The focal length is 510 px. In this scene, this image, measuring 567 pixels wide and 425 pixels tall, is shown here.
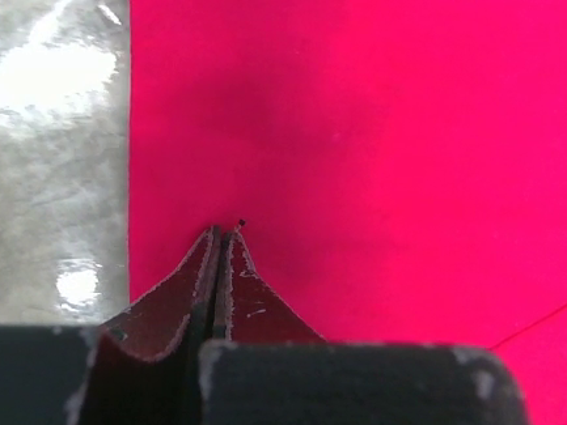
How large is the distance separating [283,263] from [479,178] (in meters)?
0.068

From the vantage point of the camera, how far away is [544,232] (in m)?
0.179

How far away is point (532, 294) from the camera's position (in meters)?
0.185

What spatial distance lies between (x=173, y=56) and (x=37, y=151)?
45 mm

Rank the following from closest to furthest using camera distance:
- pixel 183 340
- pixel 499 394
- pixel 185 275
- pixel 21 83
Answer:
pixel 499 394 → pixel 183 340 → pixel 185 275 → pixel 21 83

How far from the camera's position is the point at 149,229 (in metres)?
0.144

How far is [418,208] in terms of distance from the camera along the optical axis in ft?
0.540

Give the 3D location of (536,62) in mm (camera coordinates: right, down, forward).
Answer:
(78, -47, 161)

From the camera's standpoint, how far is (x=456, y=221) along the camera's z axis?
16.9 centimetres

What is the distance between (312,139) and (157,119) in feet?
0.146

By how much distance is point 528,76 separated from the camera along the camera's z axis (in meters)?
0.162

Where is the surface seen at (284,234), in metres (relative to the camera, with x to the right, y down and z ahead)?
(0.000, 0.007, 0.155)

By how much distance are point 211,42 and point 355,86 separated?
0.143 ft

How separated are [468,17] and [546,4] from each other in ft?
0.086

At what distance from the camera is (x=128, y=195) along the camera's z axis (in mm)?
140

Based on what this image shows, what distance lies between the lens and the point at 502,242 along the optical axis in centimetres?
17.6

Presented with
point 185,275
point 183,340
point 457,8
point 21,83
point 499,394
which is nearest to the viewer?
point 499,394

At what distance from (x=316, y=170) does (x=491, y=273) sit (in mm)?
73

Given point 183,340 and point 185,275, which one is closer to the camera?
point 183,340

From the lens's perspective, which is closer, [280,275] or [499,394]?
[499,394]

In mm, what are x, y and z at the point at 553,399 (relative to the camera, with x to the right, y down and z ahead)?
(98, 68, 199)

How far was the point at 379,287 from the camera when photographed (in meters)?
0.168

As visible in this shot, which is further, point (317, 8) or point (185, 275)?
point (317, 8)
